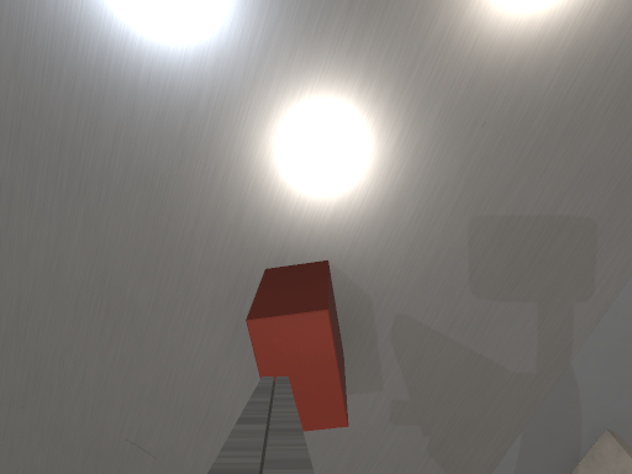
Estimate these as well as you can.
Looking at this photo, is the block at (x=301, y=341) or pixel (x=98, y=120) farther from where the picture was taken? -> Pixel (x=98, y=120)
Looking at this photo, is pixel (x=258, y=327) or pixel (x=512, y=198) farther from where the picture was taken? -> Pixel (x=512, y=198)
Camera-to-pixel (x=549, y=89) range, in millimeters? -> 183 mm
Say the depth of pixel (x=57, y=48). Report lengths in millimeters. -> 183 mm
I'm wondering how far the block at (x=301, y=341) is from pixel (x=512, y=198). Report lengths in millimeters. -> 127 mm
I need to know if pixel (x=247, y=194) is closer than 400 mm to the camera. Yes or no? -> Yes
